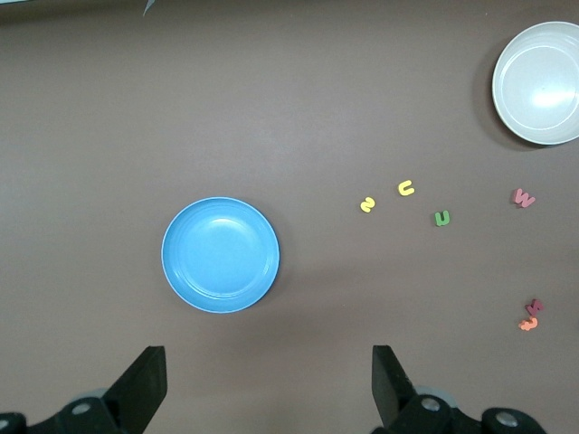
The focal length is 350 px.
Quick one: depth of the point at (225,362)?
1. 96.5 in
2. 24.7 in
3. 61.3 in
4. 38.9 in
2
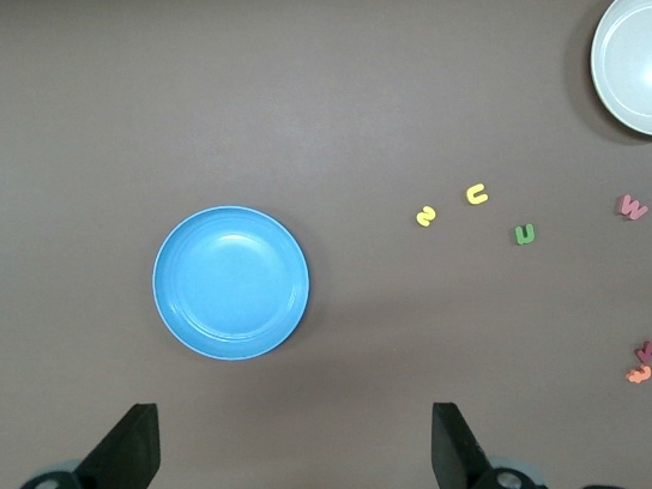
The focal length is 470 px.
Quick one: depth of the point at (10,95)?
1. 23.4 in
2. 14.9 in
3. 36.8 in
1
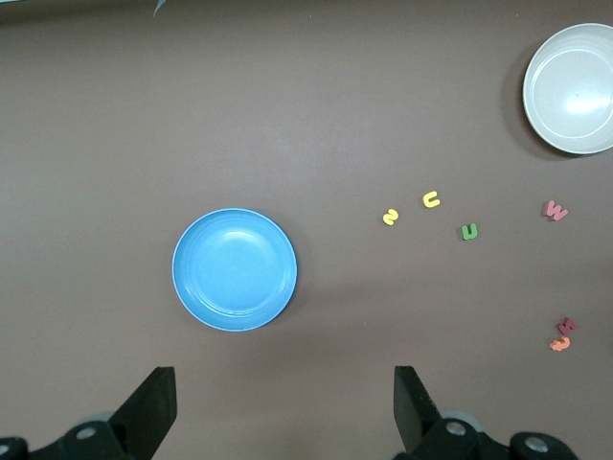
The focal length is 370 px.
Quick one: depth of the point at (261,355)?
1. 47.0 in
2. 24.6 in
2
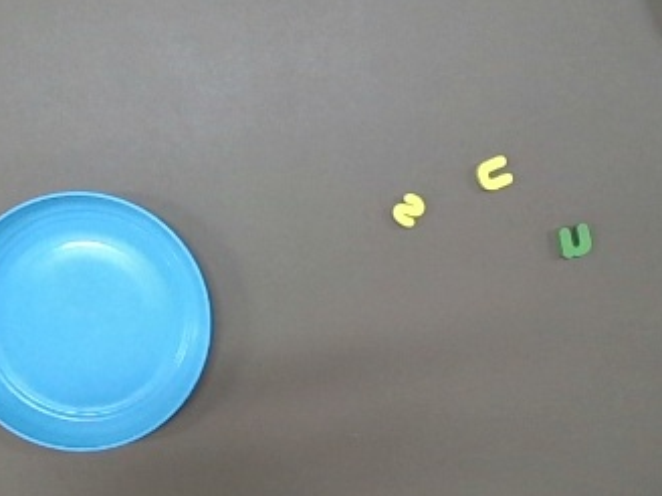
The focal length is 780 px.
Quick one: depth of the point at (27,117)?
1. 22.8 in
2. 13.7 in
1
